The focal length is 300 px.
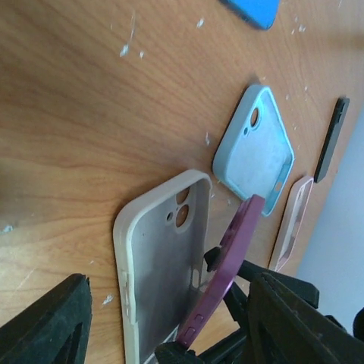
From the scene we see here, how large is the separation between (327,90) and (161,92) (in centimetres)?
34.7

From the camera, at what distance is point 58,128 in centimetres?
10.6

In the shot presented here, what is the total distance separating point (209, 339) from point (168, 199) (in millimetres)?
245

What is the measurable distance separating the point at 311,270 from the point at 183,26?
0.761 meters

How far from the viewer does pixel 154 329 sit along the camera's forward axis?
8.02 inches

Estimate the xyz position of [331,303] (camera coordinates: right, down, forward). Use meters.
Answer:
(0.361, 0.294, 0.730)

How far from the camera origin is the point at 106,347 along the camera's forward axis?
6.96 inches

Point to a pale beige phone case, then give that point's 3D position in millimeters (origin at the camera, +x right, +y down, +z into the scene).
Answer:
(157,259), at (-15, 48, 183)

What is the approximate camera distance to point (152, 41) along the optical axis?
13.0 cm

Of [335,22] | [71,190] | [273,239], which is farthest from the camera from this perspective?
[273,239]

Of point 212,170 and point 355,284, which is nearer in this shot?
point 212,170

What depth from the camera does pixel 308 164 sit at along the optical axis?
464 mm

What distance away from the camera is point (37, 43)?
9.1cm

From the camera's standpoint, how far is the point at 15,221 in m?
0.103

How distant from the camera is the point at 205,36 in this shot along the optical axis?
0.158 m

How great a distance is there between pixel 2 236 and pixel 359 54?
58.1cm

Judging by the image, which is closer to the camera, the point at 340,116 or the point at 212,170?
the point at 212,170

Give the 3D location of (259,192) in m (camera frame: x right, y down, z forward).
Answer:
(0.078, 0.010, 0.303)
